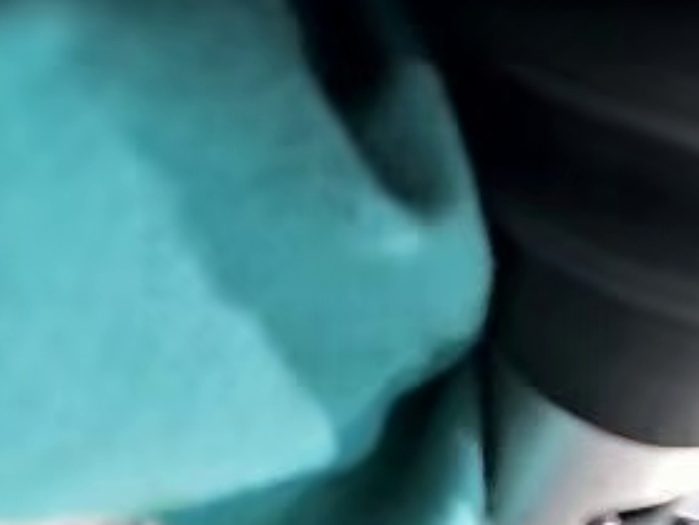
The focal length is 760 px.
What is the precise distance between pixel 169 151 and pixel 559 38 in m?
0.04

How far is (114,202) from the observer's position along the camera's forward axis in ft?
0.23

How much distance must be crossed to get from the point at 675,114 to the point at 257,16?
4.3 centimetres

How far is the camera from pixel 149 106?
0.231ft

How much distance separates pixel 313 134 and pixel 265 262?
0.047 feet

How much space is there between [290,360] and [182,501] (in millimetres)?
19

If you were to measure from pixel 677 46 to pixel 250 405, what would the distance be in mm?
56

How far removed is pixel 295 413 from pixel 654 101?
0.05 m

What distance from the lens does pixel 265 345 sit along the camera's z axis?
0.08 meters

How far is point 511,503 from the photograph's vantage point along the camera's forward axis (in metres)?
0.10

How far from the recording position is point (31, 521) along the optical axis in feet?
0.25

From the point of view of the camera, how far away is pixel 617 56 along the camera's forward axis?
7.6 cm

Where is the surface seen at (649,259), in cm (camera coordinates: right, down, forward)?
(3.3, 0.0, 8.5)

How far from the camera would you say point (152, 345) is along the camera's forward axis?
76mm

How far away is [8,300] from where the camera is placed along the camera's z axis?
6.9cm

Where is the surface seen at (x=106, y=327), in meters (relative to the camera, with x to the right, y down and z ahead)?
(-0.024, 0.006, 0.073)

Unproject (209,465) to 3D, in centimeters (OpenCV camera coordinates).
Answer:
(-1.5, 2.2, 8.3)

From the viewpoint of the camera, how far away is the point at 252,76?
7.3cm
